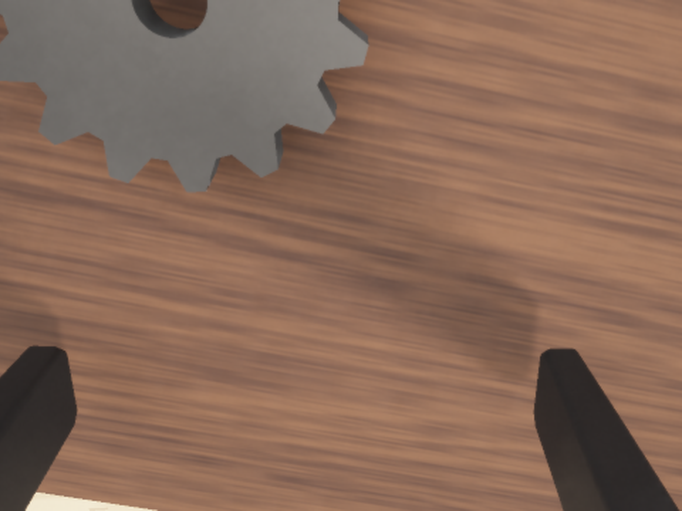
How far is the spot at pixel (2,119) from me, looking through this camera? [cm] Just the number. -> 12.1
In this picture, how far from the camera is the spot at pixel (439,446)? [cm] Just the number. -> 14.6
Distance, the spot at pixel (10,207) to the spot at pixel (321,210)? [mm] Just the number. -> 51
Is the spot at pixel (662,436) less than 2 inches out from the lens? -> no
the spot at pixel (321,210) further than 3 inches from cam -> yes
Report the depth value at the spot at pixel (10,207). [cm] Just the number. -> 12.7
